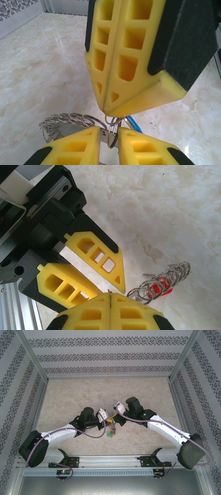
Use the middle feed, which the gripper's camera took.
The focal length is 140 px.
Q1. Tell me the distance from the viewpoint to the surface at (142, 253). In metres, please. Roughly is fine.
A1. 0.29 m, roughly.

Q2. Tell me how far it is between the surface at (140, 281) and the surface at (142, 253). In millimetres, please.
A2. It's about 57 mm.

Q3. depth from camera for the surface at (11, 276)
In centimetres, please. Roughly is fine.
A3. Close to 10 cm.

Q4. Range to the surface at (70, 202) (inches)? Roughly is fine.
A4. 5 in, roughly.

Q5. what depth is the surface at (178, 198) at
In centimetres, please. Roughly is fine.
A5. I'd estimate 31 cm.

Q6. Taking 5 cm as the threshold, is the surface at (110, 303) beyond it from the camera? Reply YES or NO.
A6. YES.

